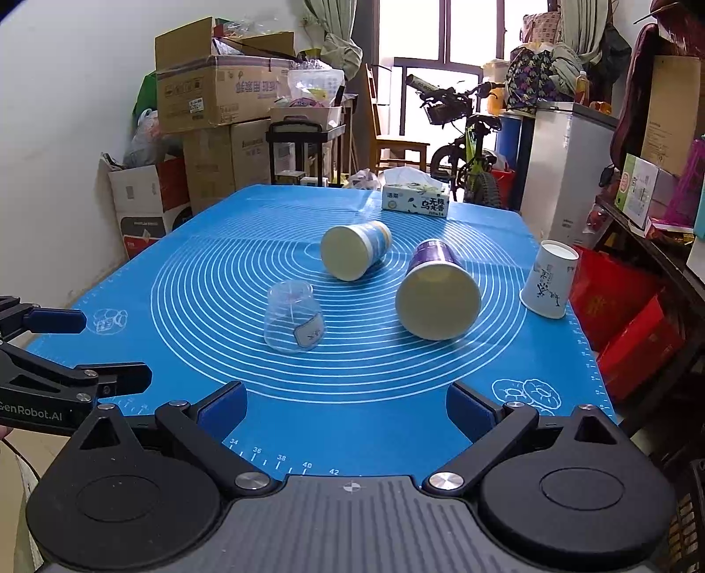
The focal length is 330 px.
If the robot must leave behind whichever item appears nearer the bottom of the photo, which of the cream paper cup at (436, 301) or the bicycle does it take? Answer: the bicycle
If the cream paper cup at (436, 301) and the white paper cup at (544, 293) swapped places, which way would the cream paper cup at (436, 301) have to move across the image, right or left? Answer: right
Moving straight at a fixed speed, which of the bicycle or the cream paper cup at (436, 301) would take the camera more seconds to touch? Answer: the bicycle
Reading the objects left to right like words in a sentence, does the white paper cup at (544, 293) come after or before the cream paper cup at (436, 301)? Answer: after
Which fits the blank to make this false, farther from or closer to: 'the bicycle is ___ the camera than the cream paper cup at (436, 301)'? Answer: closer to
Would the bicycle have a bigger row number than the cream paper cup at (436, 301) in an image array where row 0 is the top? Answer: no
